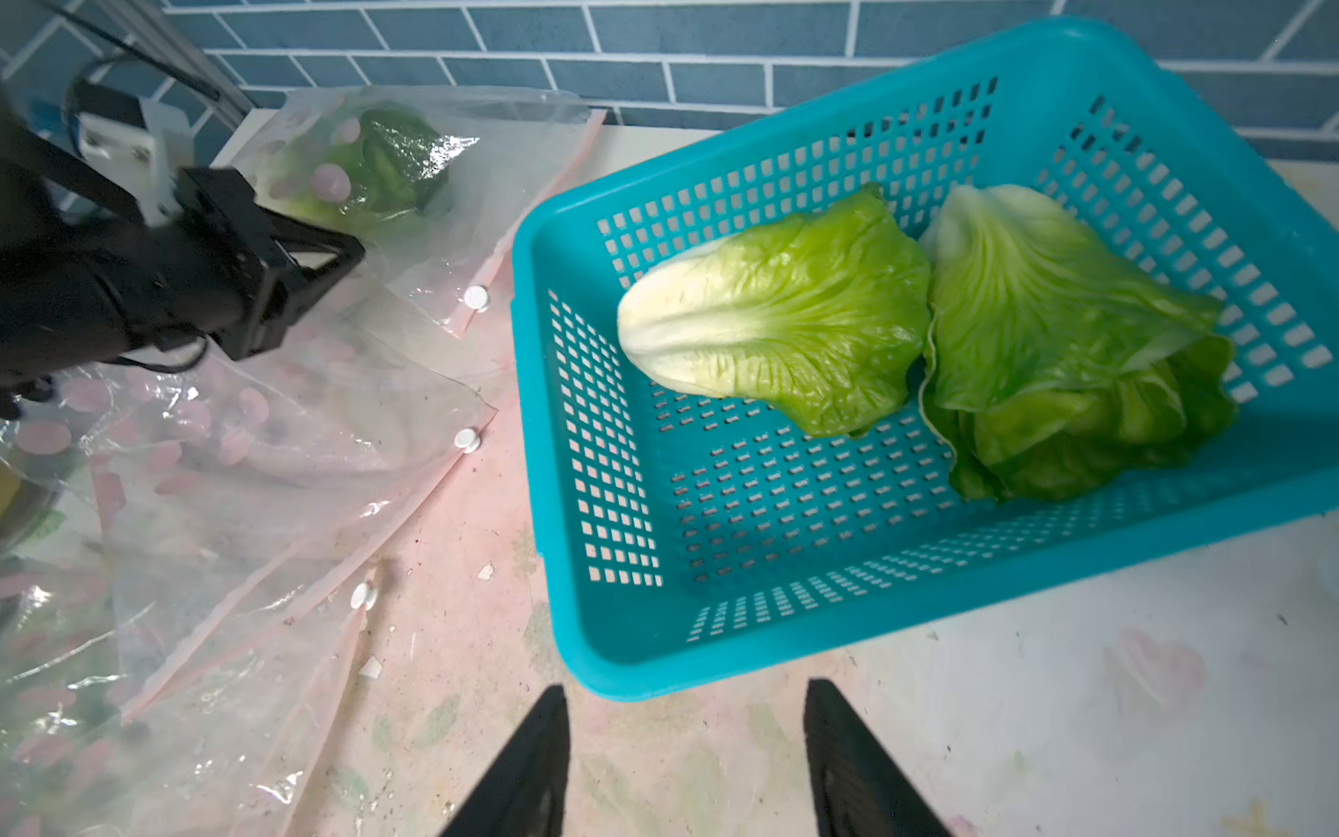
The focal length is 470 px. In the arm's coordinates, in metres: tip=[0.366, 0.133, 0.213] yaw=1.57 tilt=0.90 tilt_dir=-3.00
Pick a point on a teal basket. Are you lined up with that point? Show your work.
Teal basket: pixel (741, 545)
Spot straight below the gripper: (724, 683)
Offset right in the image ≈ 0.005 m
Offset up in the image ≈ 0.068 m
Image right, in the arm's axes = (cos(yaw), sin(yaw)) = (cos(1.57), sin(1.57)) = (0.001, 1.000)
Image up, in the arm's axes = (-sin(yaw), cos(yaw)) = (-1.000, 0.001)
Move = offset right × image right + offset up × image up = 0.005 × (0.001, 1.000) + 0.068 × (-1.000, 0.001) = (-0.068, 0.005) m
Target = tip + move = (0.366, 0.133) + (-0.068, 0.005) = (0.298, 0.138) m
Distance to move = √((-0.068)² + 0.005²) = 0.068 m
Lined up (within 0.02 m)? 0.068 ≥ 0.02, so no
